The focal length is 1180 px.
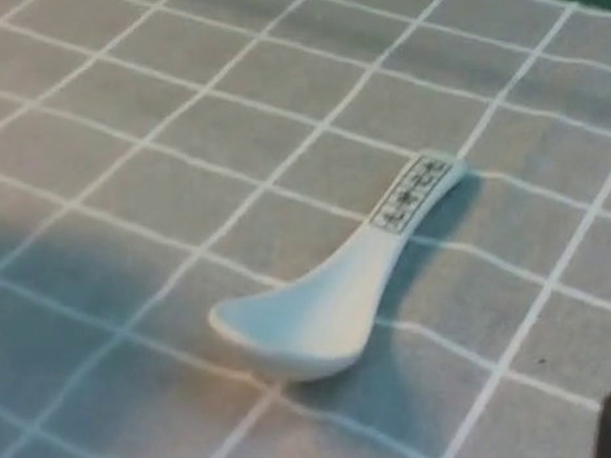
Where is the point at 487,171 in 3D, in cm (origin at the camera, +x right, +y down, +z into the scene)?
(5.8, -1.9, 37.7)

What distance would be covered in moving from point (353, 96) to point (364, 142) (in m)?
0.027

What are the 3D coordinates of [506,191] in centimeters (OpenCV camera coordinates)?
(6.3, -1.2, 36.9)

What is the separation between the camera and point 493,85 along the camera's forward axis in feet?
1.359

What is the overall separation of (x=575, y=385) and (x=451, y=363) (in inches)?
1.26

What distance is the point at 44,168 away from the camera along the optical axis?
0.383 meters

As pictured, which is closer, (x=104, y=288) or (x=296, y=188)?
(x=104, y=288)

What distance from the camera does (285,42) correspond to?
17.32 inches

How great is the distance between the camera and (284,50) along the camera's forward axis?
1.428 feet

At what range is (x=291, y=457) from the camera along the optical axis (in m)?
0.291

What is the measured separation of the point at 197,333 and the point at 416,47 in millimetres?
162

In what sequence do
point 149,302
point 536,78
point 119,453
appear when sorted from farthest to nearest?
point 536,78 > point 149,302 > point 119,453

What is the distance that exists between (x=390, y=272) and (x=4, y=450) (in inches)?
4.48

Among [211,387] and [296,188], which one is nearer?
[211,387]

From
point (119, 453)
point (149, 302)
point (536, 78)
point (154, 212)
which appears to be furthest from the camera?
point (536, 78)

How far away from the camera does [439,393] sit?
0.305 m

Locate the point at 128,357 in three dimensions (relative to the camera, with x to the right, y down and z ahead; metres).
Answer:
(-0.047, 0.034, 0.318)

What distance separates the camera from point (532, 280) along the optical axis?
0.338m

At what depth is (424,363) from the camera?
1.026ft

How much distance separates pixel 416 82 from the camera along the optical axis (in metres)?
0.417

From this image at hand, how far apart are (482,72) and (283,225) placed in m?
0.108

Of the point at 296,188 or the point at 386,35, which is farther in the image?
the point at 386,35

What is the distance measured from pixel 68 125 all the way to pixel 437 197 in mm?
132
